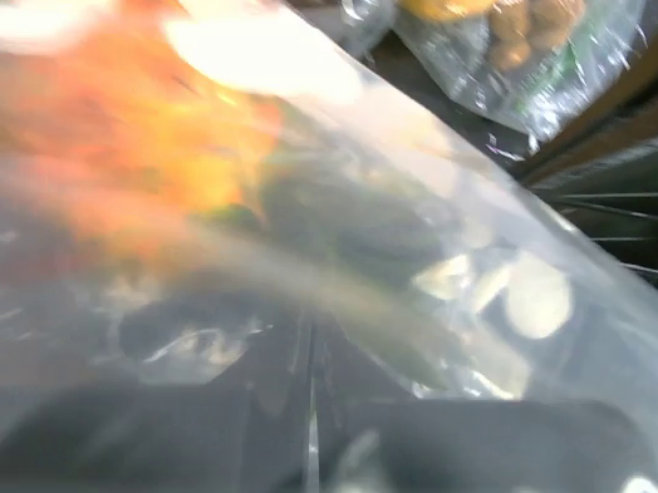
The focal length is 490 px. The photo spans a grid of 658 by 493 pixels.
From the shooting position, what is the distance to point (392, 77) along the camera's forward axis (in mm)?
299

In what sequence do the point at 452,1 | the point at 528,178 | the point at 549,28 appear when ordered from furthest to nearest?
the point at 549,28
the point at 452,1
the point at 528,178

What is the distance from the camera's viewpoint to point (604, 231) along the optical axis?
17.2 cm

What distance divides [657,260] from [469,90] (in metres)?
0.18

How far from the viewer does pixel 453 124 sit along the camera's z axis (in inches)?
12.65

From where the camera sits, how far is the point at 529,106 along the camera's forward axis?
33.2 cm

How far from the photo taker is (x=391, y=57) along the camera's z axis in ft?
0.98

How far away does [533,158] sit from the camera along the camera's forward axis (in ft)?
0.57

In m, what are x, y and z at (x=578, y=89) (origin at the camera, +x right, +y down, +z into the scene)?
(0.167, -0.105, 0.329)

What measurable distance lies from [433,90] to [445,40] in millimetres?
30

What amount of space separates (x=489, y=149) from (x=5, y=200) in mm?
282

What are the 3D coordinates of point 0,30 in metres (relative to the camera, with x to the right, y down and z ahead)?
(-0.130, -0.086, 0.190)

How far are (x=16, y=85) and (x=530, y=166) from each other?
7.79 inches

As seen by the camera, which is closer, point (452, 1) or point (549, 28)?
point (452, 1)

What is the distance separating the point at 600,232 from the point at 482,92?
0.18 metres

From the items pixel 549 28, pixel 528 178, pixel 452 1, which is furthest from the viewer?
pixel 549 28

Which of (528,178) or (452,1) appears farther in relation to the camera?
(452,1)

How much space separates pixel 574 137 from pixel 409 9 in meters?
0.16

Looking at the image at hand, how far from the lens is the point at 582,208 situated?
169 millimetres

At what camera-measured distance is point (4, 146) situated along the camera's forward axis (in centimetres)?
18.8

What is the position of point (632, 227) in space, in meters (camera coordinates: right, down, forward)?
(0.104, -0.006, 0.169)

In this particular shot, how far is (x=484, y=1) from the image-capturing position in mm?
284
